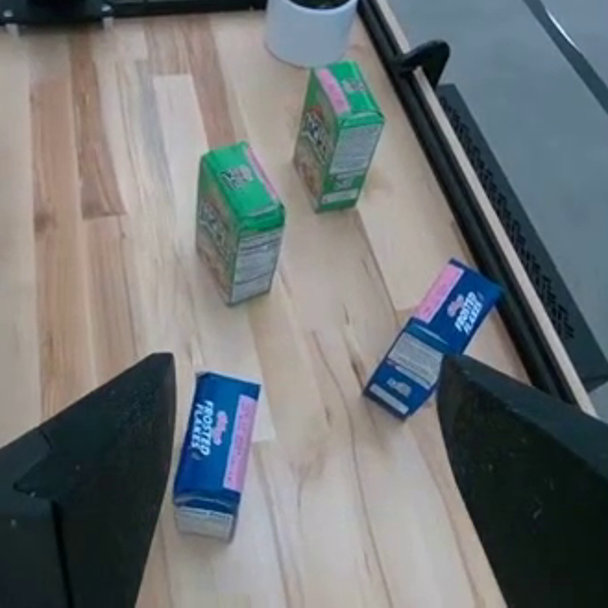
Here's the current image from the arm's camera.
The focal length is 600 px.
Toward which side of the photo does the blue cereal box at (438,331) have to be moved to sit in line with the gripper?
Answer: Left.
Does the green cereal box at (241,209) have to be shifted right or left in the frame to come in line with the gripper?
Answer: Right.
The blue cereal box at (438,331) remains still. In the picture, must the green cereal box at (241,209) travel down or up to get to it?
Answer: Down.
